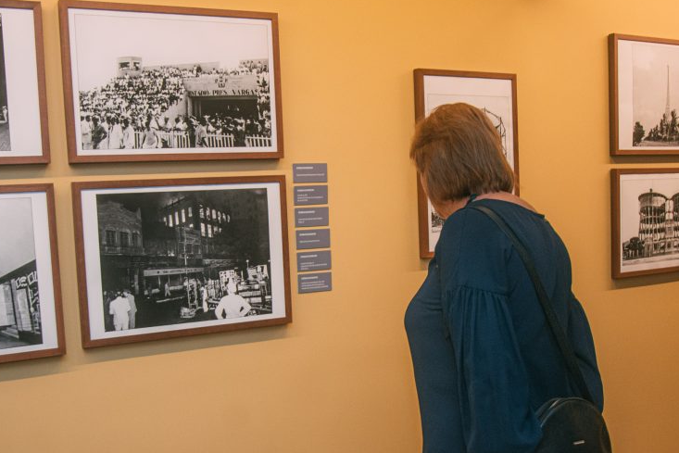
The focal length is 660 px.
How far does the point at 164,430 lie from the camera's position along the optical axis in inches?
85.1

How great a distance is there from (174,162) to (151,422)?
2.79ft

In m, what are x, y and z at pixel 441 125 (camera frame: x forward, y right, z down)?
(1.66, 0.25, -0.25)

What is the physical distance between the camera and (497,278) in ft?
4.68

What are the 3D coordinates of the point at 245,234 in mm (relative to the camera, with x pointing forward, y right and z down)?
(2235, -319, 29)

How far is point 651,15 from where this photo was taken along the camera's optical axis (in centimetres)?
311

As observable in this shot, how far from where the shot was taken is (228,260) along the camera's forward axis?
221cm

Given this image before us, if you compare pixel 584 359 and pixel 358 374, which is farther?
pixel 358 374

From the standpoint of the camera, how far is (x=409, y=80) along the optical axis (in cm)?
256

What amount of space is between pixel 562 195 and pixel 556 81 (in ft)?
1.62

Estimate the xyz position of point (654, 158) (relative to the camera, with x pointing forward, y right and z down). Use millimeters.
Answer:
(3110, 1476, -316)

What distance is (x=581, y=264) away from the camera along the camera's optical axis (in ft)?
9.66

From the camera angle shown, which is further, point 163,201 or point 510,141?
point 510,141

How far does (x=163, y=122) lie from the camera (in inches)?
83.5

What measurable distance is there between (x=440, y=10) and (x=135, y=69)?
1209 millimetres

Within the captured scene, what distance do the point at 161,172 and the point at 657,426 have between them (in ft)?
8.52

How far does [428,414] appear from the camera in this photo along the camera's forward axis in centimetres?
157

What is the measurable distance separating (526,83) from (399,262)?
38.0 inches

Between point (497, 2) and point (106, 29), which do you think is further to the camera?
point (497, 2)

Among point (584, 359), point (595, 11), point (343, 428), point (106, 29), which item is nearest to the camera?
point (584, 359)

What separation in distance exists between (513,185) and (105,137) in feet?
4.04

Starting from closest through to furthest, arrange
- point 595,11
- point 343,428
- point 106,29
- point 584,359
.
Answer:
point 584,359 → point 106,29 → point 343,428 → point 595,11

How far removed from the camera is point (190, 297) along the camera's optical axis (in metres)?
2.16
